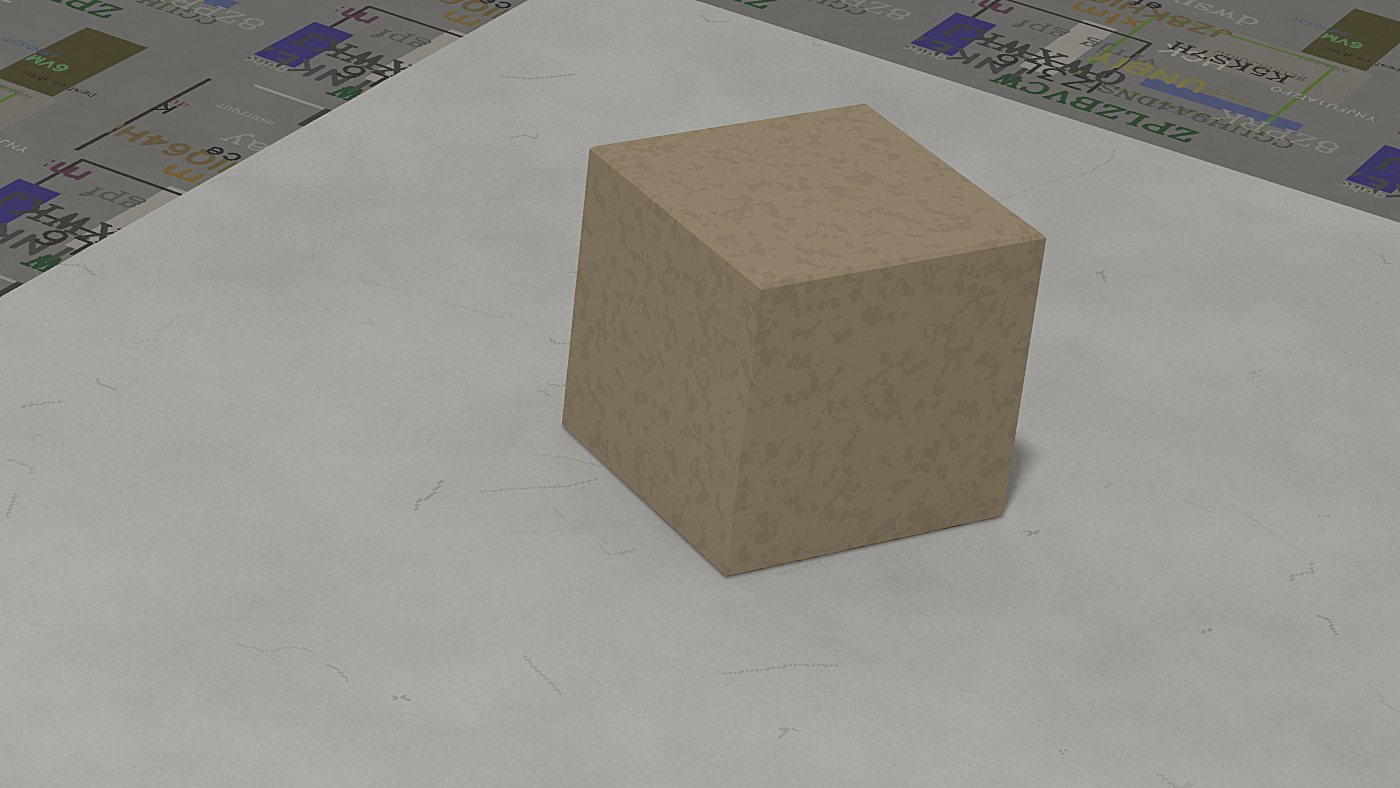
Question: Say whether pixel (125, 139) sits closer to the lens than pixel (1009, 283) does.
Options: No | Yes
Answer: No

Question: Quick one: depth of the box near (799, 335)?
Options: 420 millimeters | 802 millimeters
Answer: 802 millimeters

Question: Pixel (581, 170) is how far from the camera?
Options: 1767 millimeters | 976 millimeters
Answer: 976 millimeters

